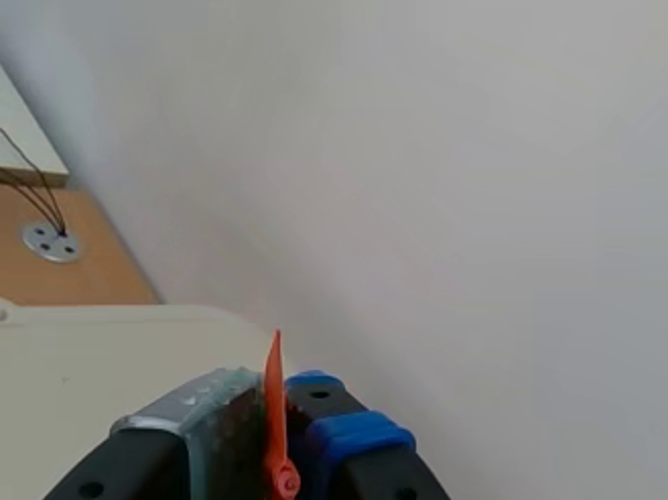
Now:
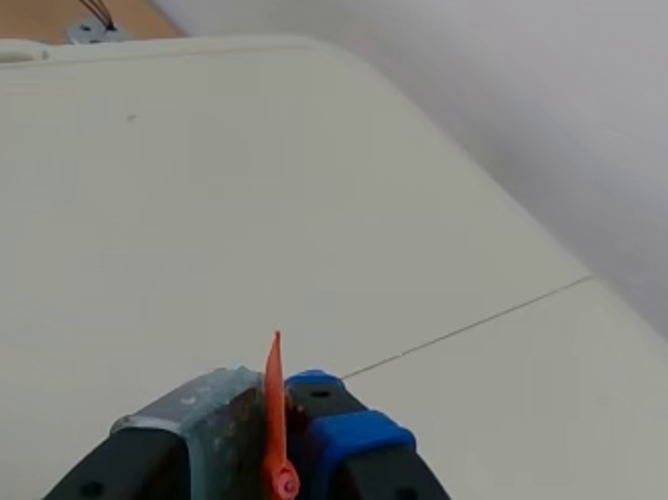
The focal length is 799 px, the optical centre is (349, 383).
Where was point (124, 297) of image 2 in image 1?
out of view
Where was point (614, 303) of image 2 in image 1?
out of view
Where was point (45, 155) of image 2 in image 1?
out of view
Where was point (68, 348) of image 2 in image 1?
out of view
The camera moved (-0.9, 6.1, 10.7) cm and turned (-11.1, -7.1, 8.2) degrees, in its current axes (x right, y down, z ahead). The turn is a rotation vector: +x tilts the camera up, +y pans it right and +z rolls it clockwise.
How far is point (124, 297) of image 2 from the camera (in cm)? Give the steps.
In image 1: out of view, so can't triangulate
Depth ≈ 35.7 cm
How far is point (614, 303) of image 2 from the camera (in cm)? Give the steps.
In image 1: out of view, so can't triangulate
Depth ≈ 47.5 cm
